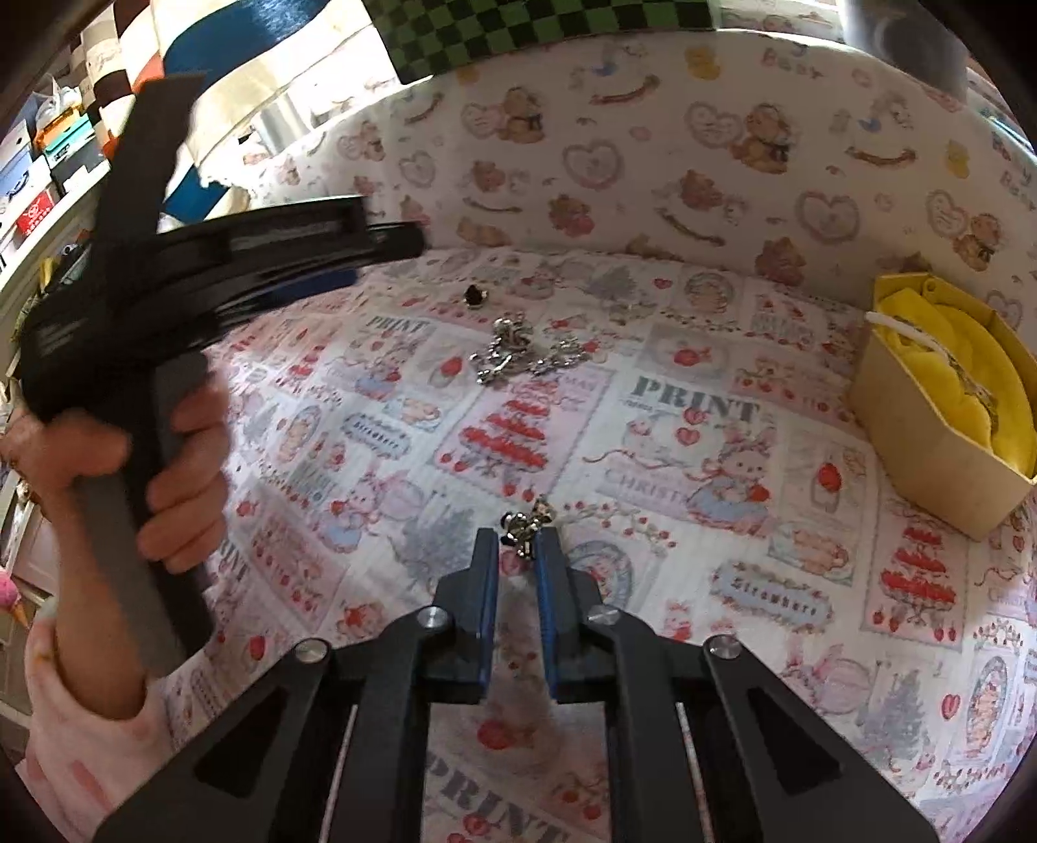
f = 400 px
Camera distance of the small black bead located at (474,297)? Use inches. 8.8 inches.
